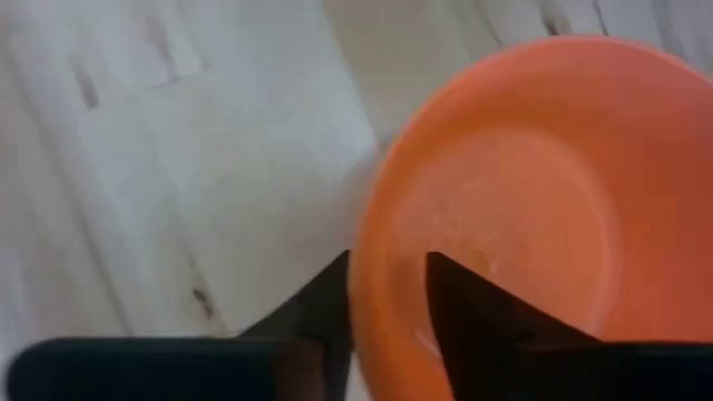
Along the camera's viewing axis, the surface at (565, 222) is 12.9 cm out.
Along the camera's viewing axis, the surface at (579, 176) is 12.7 cm out.
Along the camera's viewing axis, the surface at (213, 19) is 12.1 cm out.
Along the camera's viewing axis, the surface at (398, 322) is 11.6 cm out.
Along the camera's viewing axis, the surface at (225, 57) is 12.1 cm out.
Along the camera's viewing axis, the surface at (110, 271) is 11.4 cm out.
